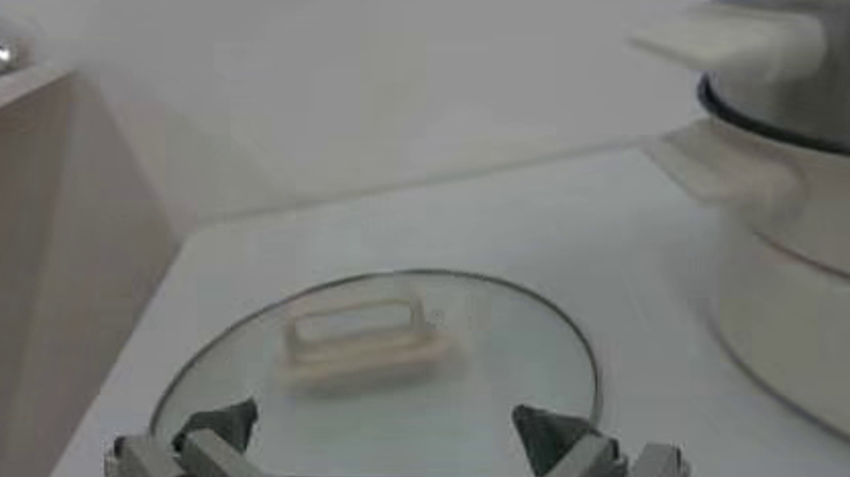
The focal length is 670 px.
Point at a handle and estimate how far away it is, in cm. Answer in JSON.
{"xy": [730, 41], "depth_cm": 26.1}
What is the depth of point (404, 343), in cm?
40.9
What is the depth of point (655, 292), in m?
0.46
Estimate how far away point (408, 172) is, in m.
0.72
